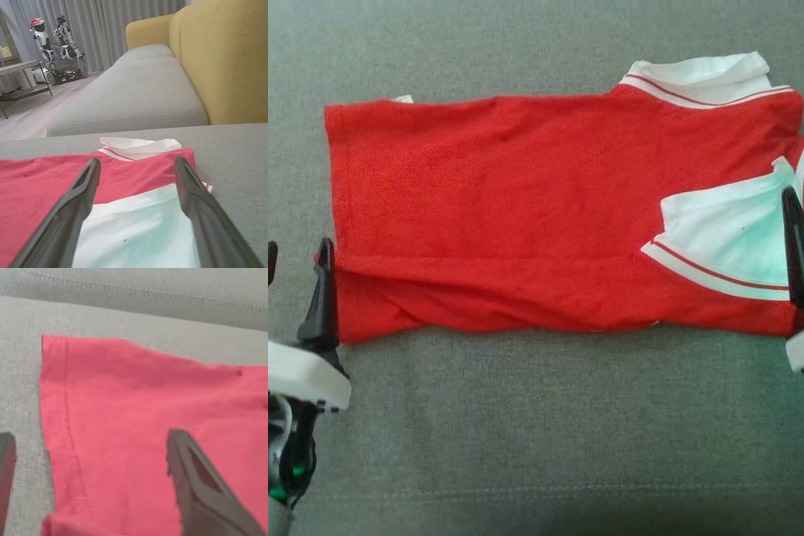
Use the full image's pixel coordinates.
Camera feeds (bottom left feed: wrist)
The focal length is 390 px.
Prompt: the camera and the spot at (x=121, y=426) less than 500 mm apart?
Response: Yes.

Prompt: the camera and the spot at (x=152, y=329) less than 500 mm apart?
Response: Yes.

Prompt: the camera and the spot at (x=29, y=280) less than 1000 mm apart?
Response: Yes.

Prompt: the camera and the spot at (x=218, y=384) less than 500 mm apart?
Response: Yes.

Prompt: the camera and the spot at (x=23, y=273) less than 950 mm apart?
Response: Yes.

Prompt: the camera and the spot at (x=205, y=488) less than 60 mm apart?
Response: No.

